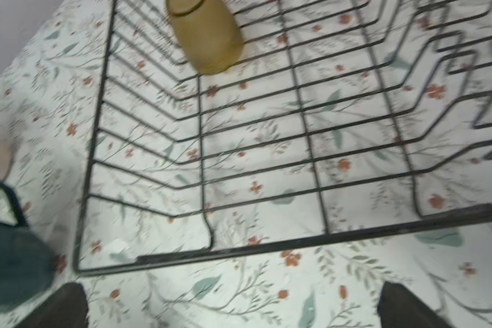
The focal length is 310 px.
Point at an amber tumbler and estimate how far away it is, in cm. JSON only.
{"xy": [202, 19], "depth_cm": 30.9}
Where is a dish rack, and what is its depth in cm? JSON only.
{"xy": [449, 86], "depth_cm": 29.3}
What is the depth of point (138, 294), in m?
0.304
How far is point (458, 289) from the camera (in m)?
0.231
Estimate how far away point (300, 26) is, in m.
0.379
